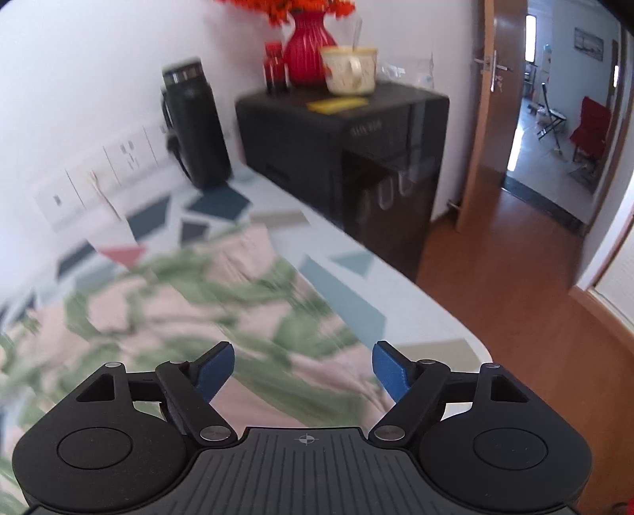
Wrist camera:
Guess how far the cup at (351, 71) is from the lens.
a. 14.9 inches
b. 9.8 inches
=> a. 14.9 inches
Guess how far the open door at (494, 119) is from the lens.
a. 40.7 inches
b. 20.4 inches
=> a. 40.7 inches
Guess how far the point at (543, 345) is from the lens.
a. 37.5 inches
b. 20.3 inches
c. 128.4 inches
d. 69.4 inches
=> a. 37.5 inches
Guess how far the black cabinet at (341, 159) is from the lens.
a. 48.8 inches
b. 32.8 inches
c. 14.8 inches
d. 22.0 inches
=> c. 14.8 inches
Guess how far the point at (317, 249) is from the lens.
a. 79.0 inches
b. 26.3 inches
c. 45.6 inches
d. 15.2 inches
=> d. 15.2 inches
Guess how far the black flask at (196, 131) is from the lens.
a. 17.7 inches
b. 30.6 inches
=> a. 17.7 inches
